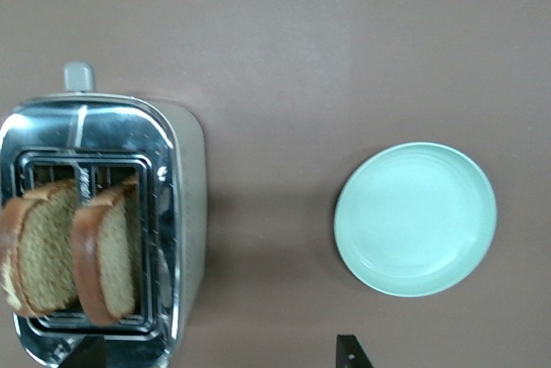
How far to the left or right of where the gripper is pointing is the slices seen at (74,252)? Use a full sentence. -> The off-center distance of the slices seen at (74,252) from the gripper centerline is 116 mm to the left.
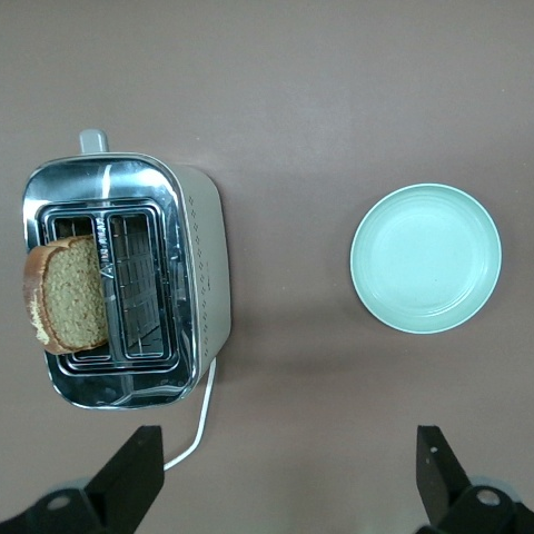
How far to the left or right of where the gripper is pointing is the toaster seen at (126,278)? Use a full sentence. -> The off-center distance of the toaster seen at (126,278) from the gripper centerline is 177 mm to the left.
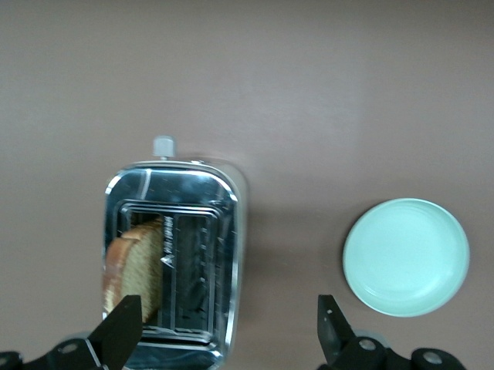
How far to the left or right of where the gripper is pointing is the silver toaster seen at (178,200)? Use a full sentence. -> The off-center distance of the silver toaster seen at (178,200) from the gripper centerline is 66 mm to the left.
